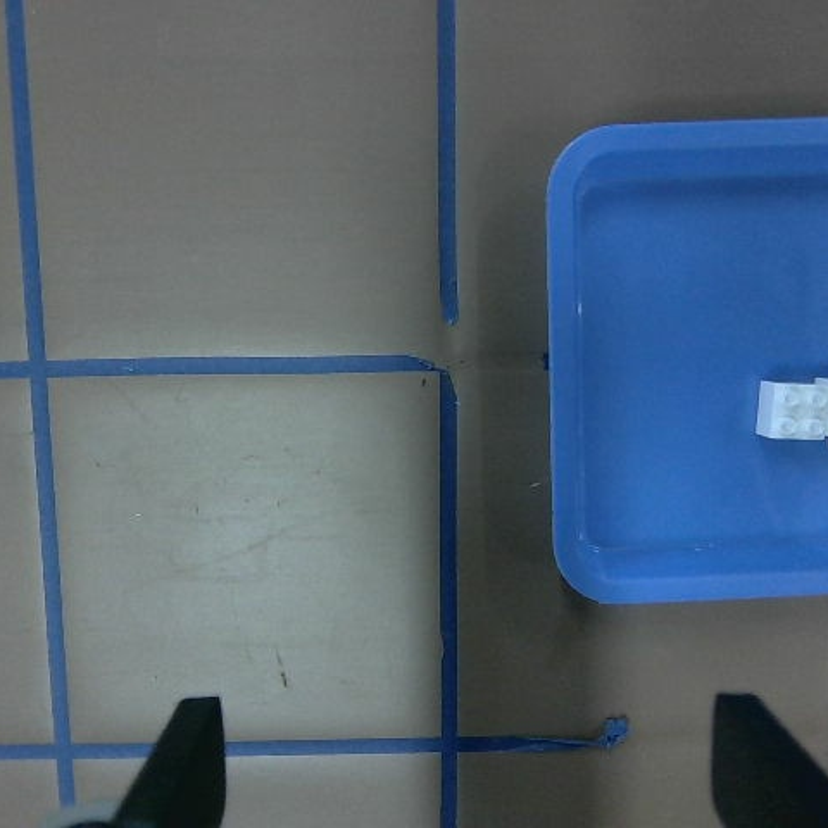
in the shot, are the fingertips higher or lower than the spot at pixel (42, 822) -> higher
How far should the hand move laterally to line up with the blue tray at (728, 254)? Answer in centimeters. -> right 17.0 centimeters
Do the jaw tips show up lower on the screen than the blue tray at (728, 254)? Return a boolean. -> true
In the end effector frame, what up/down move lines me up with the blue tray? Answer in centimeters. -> up 11.7 centimeters
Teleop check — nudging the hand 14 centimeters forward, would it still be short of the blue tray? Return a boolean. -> true
